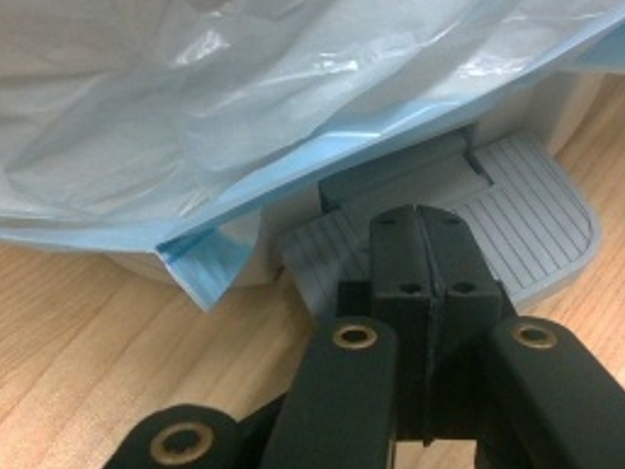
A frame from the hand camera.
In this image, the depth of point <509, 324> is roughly 7.1 centimeters.
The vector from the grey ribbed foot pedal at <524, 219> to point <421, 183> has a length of 2.6 centimeters.
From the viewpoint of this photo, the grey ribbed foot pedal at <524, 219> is 11.6 centimeters away.
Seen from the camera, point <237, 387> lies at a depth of 12.9 centimeters.
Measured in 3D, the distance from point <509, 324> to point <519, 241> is 4.6 centimeters.
